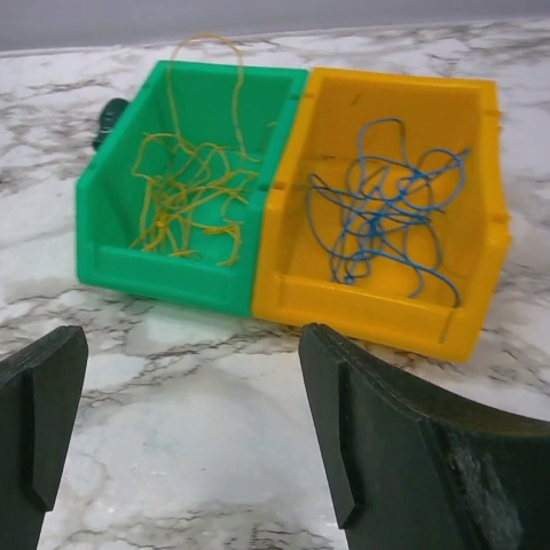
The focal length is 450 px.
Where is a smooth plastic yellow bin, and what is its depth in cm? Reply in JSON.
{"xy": [452, 114], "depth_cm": 29.5}
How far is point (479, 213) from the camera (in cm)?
23.9
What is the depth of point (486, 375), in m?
0.26
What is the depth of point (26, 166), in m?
0.43
